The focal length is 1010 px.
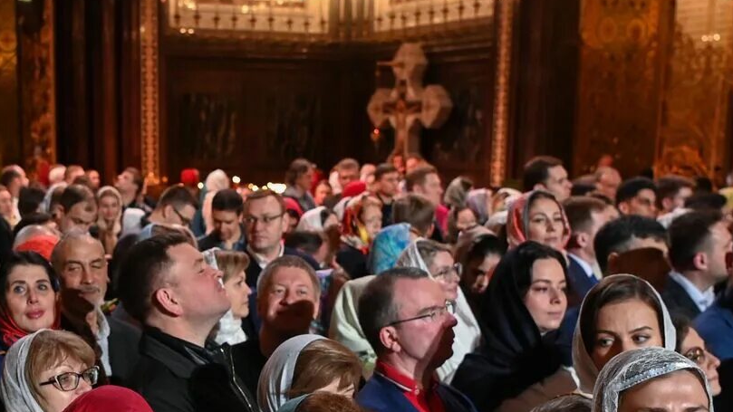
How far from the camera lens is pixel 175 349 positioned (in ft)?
12.2

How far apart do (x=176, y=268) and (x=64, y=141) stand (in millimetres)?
14336

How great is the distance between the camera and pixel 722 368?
13.6 ft

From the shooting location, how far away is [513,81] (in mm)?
16604

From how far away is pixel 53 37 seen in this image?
17.1 m

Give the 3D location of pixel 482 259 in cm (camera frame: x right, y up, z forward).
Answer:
(61, -30, 571)

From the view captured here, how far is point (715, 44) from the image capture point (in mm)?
18769

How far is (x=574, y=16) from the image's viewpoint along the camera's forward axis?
16.9 meters

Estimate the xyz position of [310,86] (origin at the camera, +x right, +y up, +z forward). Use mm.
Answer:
(-1079, 2187, 18857)

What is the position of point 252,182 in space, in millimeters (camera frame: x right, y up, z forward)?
(-2123, 439, 18592)

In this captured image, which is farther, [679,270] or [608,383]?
[679,270]

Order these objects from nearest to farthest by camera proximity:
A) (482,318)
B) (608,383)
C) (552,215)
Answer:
(608,383), (482,318), (552,215)

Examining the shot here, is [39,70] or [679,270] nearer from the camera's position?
[679,270]

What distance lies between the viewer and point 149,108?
1707 cm

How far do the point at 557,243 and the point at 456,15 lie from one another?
12051mm

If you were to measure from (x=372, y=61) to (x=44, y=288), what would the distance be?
50.6 ft

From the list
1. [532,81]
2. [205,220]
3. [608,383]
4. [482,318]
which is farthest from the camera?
[532,81]

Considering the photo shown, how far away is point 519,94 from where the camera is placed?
54.8 ft

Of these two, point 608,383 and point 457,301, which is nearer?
point 608,383

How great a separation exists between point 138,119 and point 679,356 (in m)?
15.3

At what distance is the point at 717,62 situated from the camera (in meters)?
18.6

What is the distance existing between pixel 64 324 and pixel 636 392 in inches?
123

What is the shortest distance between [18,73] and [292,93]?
5030 millimetres
